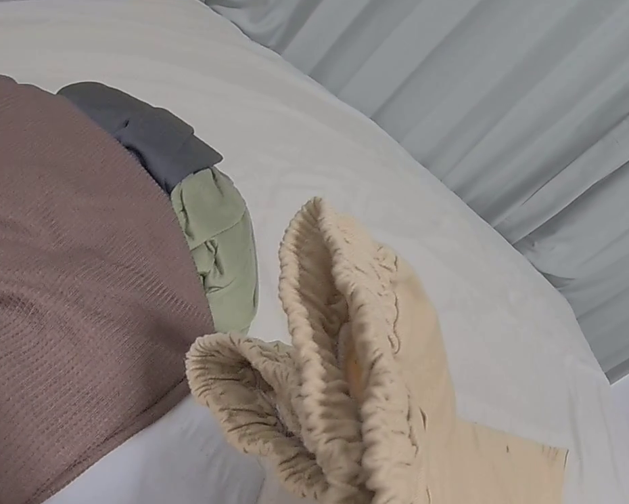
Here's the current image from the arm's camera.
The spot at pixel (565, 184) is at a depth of 1.112 m.
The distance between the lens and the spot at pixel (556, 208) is 1.165 m.
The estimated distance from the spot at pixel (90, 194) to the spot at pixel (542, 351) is 0.795 m.
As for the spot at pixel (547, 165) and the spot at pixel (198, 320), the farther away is the spot at pixel (547, 165).
